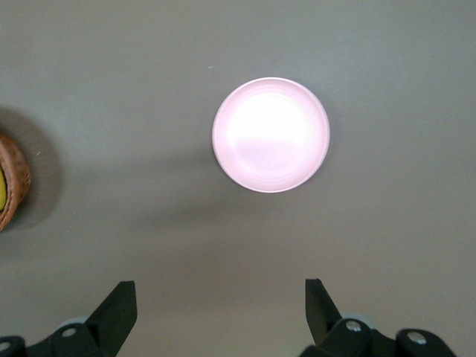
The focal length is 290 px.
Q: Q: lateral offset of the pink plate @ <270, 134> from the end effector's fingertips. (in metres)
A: right 0.07
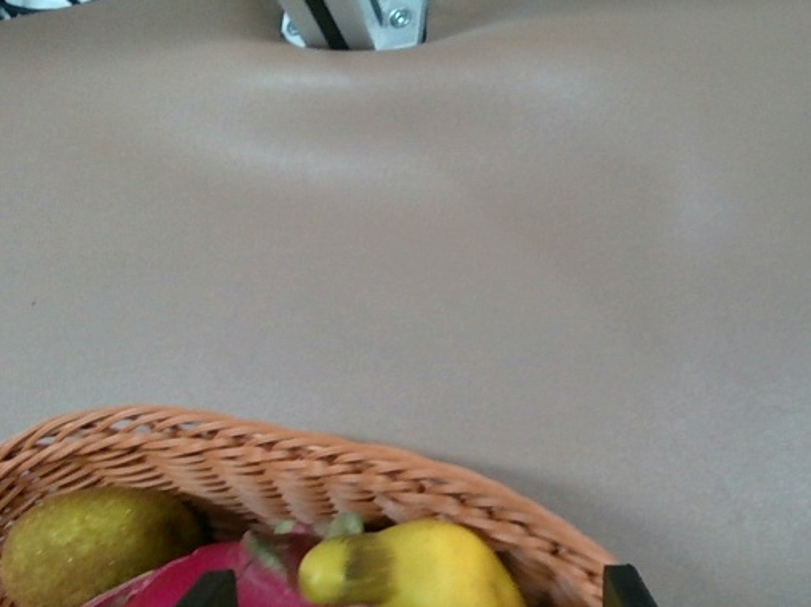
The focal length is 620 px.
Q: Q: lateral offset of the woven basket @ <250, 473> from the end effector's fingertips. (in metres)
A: left 0.07
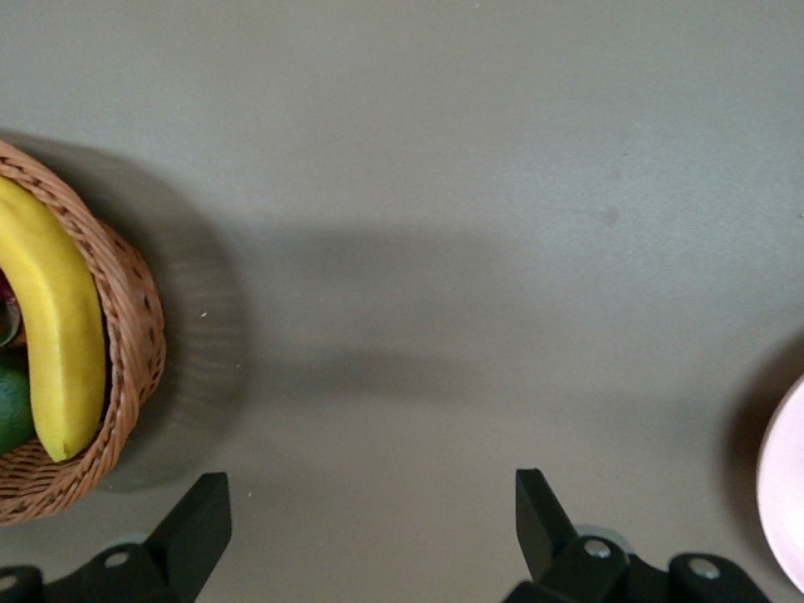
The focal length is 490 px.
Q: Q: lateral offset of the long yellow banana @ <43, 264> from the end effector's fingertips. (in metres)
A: left 0.20
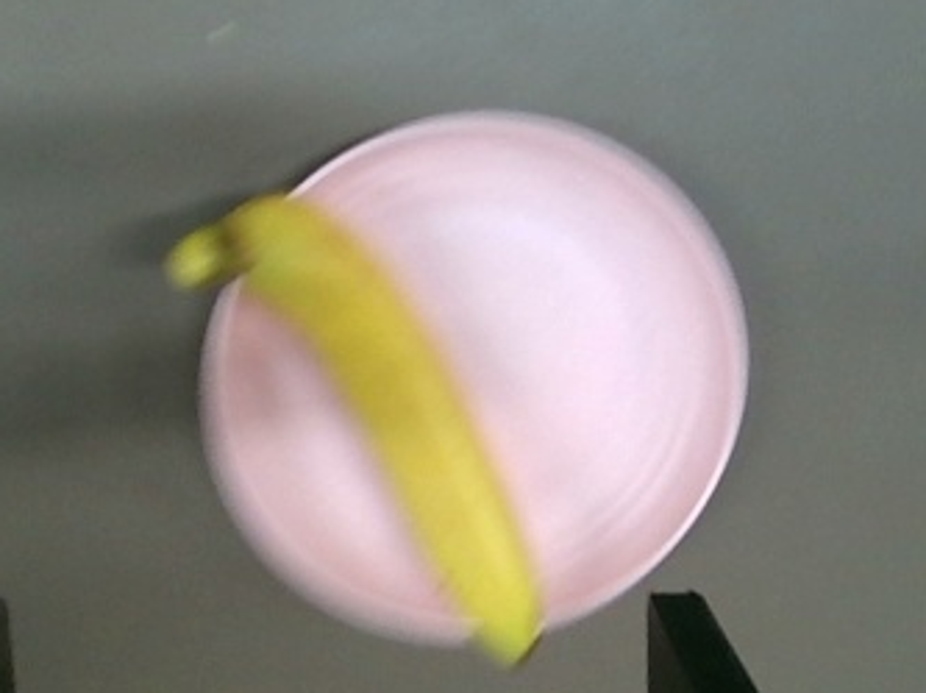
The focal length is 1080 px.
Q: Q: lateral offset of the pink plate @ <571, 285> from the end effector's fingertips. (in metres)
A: right 0.08
